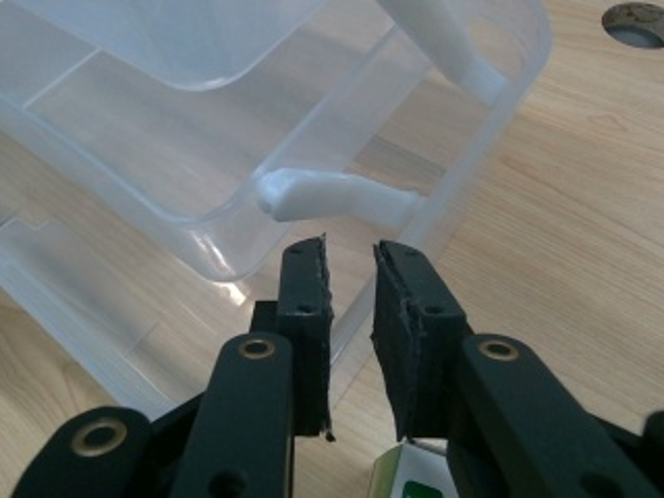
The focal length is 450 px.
**From the camera, how far is the surface at [156, 140], in meters?**
0.275 m

**depth of the surface at [380, 401] relative to the surface at [465, 422], how much more
(in meters)**
0.124 m

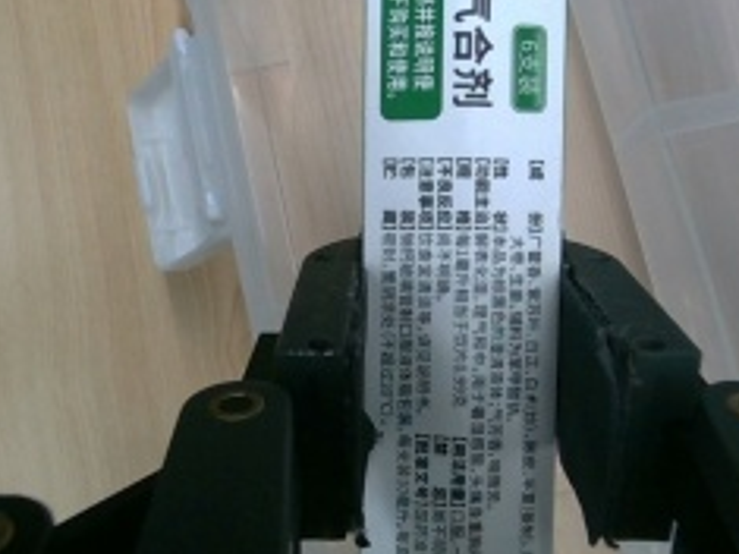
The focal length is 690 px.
**From the camera, how far is the surface at [347, 328], in meters?**
0.079 m

**depth of the surface at [262, 158] relative to the surface at [102, 546], how much more
(in meters)**
0.241 m

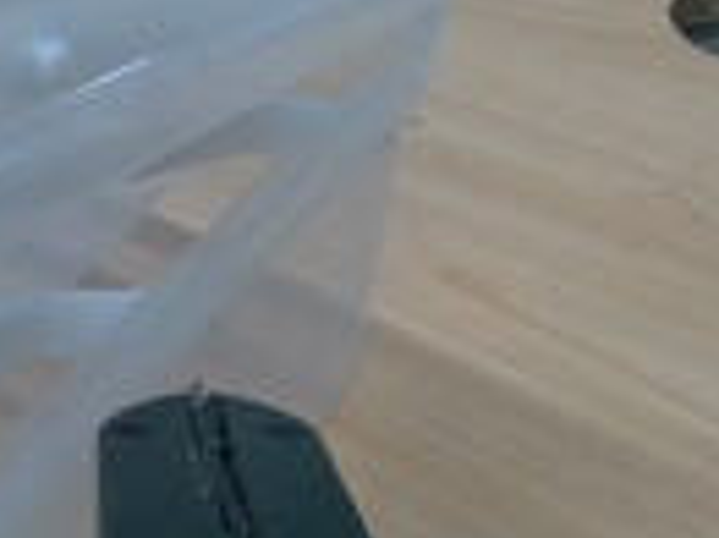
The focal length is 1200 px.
**From the camera, how far is the surface at [606, 68], in meters?**
0.409 m

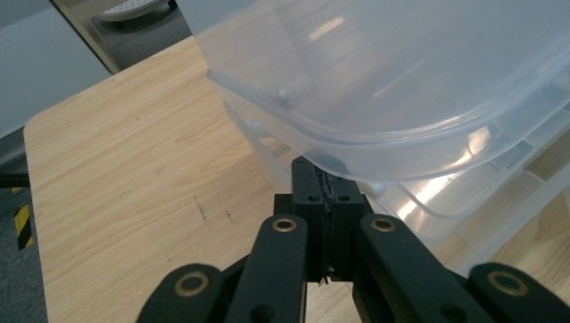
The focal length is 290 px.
**From the camera, how far is the surface at [184, 96], in meters?**
0.371 m

